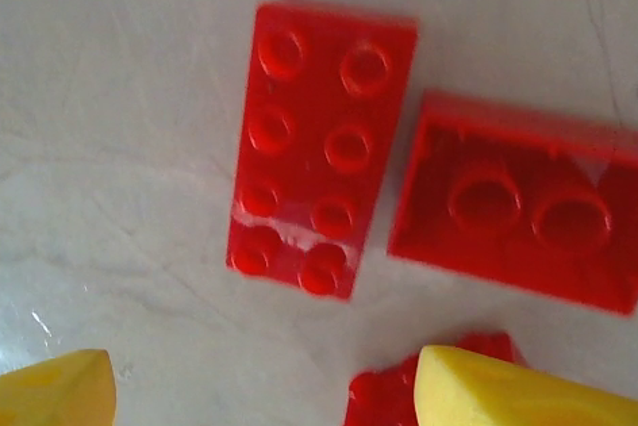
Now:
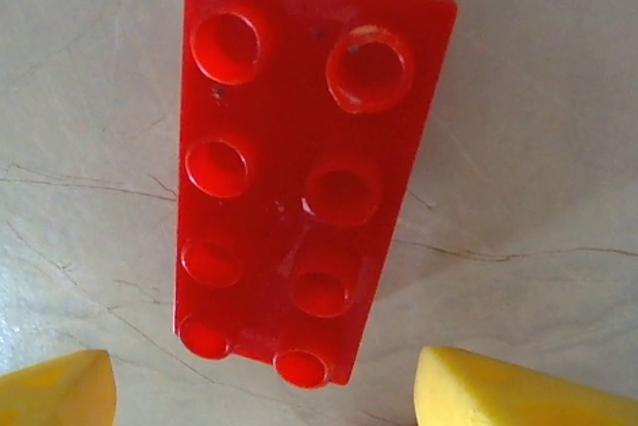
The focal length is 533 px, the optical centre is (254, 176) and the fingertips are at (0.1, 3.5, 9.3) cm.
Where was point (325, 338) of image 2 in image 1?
[335, 258]
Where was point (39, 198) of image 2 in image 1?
[120, 175]
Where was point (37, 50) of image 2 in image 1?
[134, 63]
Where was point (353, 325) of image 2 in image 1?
[355, 249]
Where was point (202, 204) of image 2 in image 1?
[255, 160]
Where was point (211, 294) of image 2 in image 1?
[257, 227]
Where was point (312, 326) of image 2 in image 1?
[327, 247]
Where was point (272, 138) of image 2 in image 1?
[305, 113]
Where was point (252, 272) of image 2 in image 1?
[287, 207]
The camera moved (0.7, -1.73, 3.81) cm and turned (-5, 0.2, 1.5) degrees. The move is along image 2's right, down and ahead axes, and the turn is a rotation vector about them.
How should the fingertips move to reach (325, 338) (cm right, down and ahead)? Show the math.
In image 1: (335, 258)
Lens distortion: small
With the camera's turn undone = (335, 258) rotated by (5, -0.2, -1.5) degrees = (334, 209)
Disparity in y = 209 − 338 = -129 px
Pixels from centre = 209 − 176 = 33 px
Depth = (focal length × move down − pixels from centre × move ahead) / disparity = (533 × (-1.73) − 33 × 3.81) / (-129) = (-922.09 − 125.73) / (-129) = -1047.82 / (-129) = 8.1 cm
Right of the camera = (x − centre x) × depth / focal length = (325 − 254) × 8.1 / 533 = 1.1 cm
Down from the camera = (y − centre y) × depth / focal length = (338 − 176) × 8.1 / 533 = 2.5 cm
From the fingertips = (right, down, depth) − fingertips = (1.1, 2.5, 8.1) − (0.1, 3.5, 9.3) = (1.0, -1.0, -1.2) cm
Between the fingers? maybe
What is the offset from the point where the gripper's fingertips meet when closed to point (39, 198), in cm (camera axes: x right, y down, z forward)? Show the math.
In image 1: (120, 175)
Lens distortion: small
With the camera's turn undone = (120, 175) rotated by (5, -0.2, -1.5) degrees = (117, 132)
Disparity in x = 117 − 39 = 78 px
Pixels from centre = 117 − 254 = -137 px
Depth = (focal length × move right − pixels from centre × move ahead) / disparity = (533 × 0.7 − (-137) × 3.81) / 78 = (373.1 − (-521.97)) / 78 = 895.07 / 78 = 11.5 cm
Right of the camera = (x − centre x) × depth / focal length = (39 − 254) × 11.5 / 533 = -4.6 cm
Down from the camera = (y − centre y) × depth / focal length = (198 − 176) × 11.5 / 533 = 0.5 cm
From the fingertips = (right, down, depth) − fingertips = (-4.6, 0.5, 11.5) − (0.1, 3.5, 9.3) = (-4.7, -3.0, 2.2) cm
Between the fingers? no
